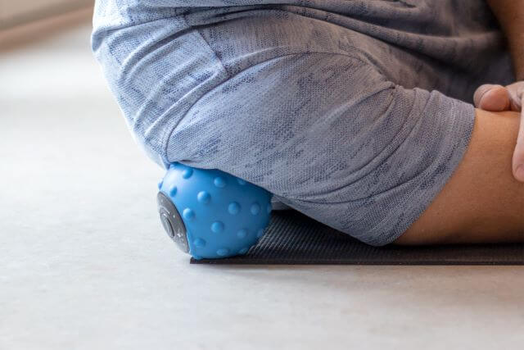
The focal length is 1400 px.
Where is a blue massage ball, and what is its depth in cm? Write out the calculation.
Position in the image: (212, 211)
Opposite edges: (158, 194), (265, 229)
Apparent size = √((265 - 158)² + (229 - 194)²) = 113 px
Actual size ≈ 11.5 cm
Depth = focal length × actual size / apparent size = 1400 × 11.5 / 113 = 142.5 cm
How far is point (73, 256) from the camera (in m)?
1.506
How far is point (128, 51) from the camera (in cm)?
145.2
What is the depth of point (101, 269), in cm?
146.6
